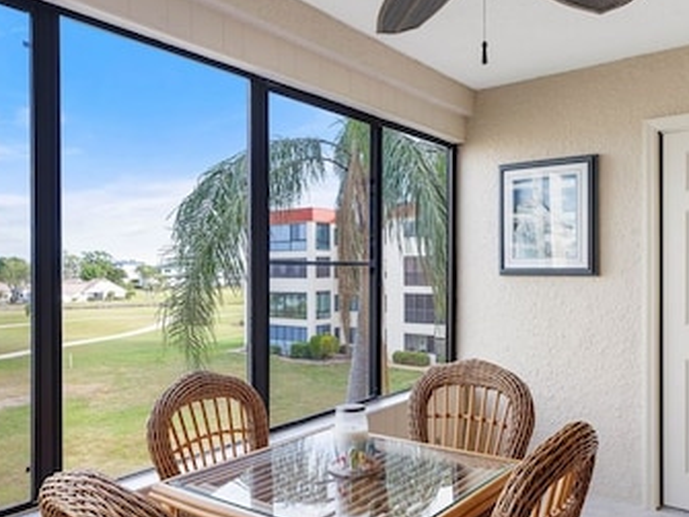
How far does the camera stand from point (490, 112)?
12.9 ft

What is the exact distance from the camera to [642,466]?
11.0ft

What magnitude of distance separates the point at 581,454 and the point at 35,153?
1846 millimetres

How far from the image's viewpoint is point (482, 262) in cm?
396

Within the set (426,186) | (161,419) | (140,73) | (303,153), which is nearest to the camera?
(161,419)

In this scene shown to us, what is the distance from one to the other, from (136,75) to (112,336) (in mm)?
1034

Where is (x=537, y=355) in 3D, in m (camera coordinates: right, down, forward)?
(1.22, 0.61, 3.70)

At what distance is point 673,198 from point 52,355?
3224 millimetres

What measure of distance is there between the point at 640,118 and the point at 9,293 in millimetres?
3294

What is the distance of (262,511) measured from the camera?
1477mm

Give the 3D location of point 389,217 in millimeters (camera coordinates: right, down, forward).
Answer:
(280, -256, 3656)

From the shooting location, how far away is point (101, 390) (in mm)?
2130

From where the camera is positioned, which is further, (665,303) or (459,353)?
(459,353)

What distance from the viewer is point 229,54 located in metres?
2.44

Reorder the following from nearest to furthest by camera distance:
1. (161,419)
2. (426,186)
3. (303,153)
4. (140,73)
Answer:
(161,419) < (140,73) < (303,153) < (426,186)

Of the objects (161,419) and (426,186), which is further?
(426,186)

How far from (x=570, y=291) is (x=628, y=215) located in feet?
1.81

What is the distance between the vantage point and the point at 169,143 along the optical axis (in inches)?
97.7

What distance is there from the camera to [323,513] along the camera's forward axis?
1.46m

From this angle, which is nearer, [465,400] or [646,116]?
[465,400]

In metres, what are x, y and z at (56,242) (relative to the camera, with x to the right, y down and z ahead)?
(-0.97, -0.05, 1.95)

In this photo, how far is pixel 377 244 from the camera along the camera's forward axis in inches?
139

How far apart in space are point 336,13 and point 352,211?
1099mm
